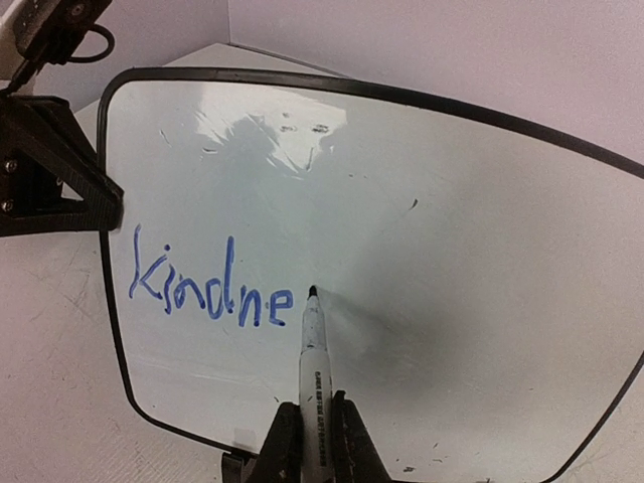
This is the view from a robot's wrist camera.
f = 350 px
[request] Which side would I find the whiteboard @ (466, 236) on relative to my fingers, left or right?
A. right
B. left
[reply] A.
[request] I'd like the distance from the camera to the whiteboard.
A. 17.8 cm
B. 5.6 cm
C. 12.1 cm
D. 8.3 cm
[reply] C.
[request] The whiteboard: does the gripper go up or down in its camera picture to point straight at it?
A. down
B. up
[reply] B.
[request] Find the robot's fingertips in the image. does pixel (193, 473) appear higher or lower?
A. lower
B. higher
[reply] A.
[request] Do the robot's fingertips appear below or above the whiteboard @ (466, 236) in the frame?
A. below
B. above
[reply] A.
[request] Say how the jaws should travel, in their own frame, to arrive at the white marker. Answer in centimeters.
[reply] 0.2 cm to the left, 1.2 cm up and 1.4 cm forward.
